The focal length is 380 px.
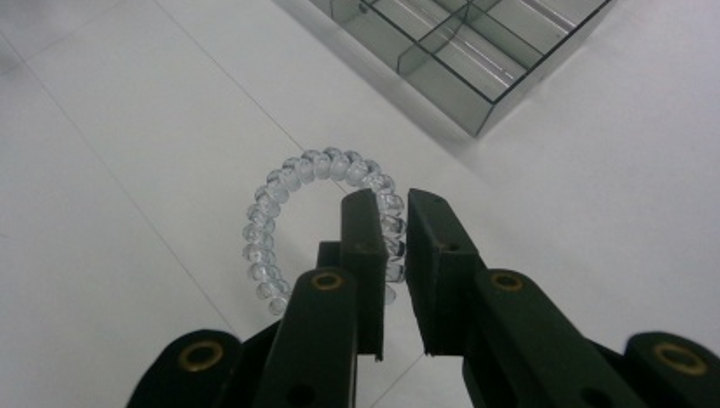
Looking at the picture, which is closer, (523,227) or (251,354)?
(251,354)

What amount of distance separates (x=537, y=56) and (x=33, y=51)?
0.330 metres

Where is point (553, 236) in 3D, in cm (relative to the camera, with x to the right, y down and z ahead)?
(10.6, 1.8, 20.8)

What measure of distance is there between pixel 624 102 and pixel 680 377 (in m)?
0.239

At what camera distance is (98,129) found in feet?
0.750

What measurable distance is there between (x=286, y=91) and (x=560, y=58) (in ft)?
0.551

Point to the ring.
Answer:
[274,196]

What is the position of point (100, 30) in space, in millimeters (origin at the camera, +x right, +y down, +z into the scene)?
(-176, -118, 253)

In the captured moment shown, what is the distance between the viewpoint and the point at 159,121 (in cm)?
23.0

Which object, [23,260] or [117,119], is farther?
[117,119]

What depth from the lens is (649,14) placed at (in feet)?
0.853

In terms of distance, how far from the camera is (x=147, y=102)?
235 millimetres

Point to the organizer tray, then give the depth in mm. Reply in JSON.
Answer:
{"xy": [487, 102], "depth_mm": 184}

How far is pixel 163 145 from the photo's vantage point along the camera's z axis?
225mm

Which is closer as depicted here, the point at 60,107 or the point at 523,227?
the point at 523,227

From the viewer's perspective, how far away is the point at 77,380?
18.3 centimetres

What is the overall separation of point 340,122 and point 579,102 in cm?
14.9

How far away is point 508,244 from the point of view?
0.676 ft

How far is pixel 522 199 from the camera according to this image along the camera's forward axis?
8.46 inches
